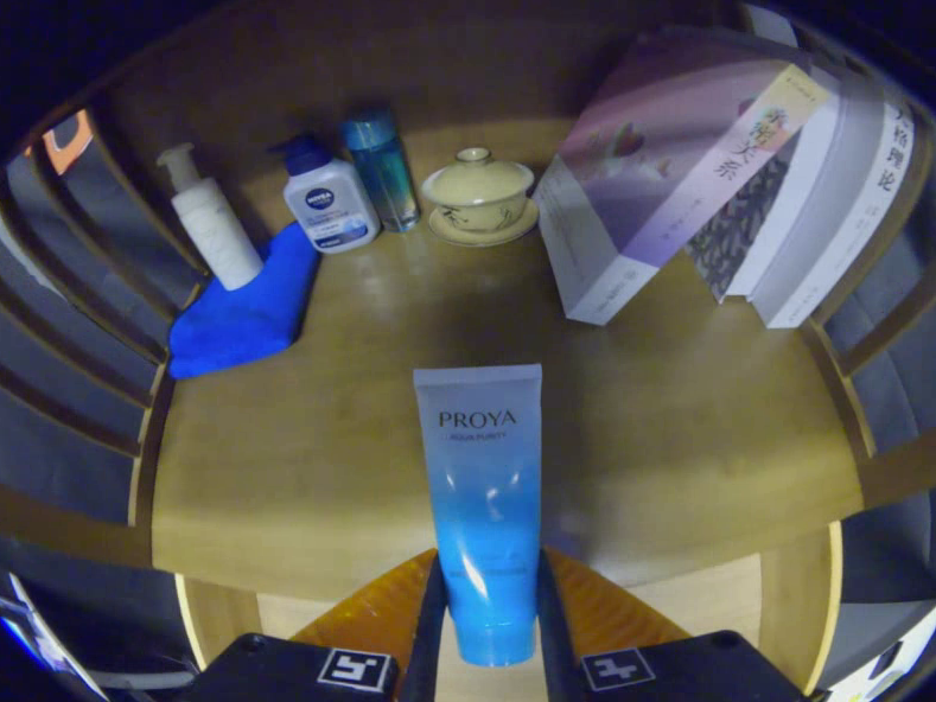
Prompt: On which side should I place a label so it stays clear of the white pump bottle at pixel (210, 222), right or left?
Response: right

Prompt: Where should a highlight box go to cover the white pump bottle at pixel (210, 222), right or left?
Response: left

Prompt: Cutting away the image from the top down, is the blue-and-white cosmetic tube gone before the white pump bottle at pixel (210, 222)?
Response: no

Prompt: If a sonar at the camera pinged, whose echo would come back first, the white pump bottle at pixel (210, 222) or the blue-and-white cosmetic tube?
Response: the blue-and-white cosmetic tube

